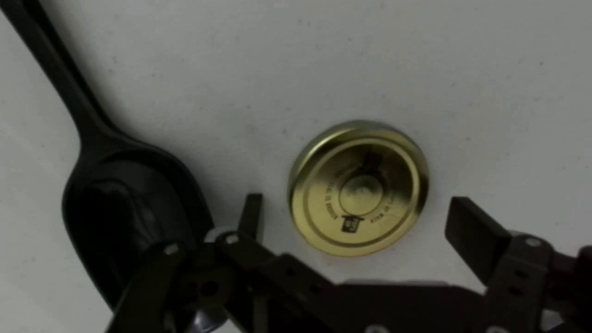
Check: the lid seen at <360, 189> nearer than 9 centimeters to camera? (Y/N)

N

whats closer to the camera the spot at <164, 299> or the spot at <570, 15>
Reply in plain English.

It looks like the spot at <164, 299> is nearer.

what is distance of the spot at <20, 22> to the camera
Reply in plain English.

Looks like 11.2 centimeters.

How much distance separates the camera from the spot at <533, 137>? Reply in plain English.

The depth is 16.8 centimeters.

